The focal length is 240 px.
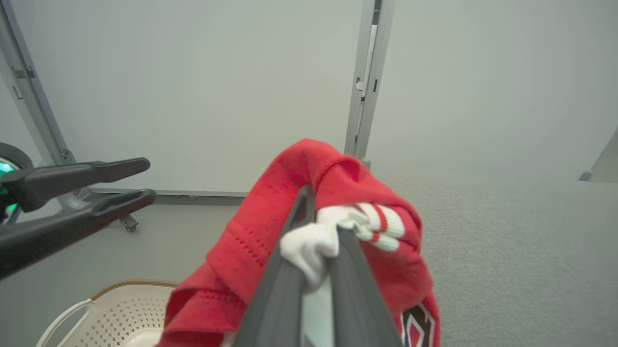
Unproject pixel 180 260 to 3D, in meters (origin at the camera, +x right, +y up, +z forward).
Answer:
(-0.380, -0.263, 0.698)

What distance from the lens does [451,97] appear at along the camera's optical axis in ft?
2.408

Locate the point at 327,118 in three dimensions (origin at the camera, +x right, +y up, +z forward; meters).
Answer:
(0.062, 0.175, 0.763)

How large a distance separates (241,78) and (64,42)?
1.648 ft

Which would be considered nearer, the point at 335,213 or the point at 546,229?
the point at 335,213

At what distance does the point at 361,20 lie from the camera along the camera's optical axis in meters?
0.636

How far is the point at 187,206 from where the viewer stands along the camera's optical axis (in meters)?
0.917

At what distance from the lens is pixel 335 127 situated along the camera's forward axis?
30.59 inches

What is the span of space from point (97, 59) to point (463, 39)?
3.437ft

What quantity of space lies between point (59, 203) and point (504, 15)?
4.743ft

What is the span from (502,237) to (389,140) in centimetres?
51.9

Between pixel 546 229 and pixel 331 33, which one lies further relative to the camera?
pixel 331 33

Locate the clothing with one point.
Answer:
(251,241)

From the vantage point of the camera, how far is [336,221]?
80mm

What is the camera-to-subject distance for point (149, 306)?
0.487 meters

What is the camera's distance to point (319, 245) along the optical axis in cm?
7.1

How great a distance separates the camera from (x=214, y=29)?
0.632m

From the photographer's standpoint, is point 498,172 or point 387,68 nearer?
point 387,68
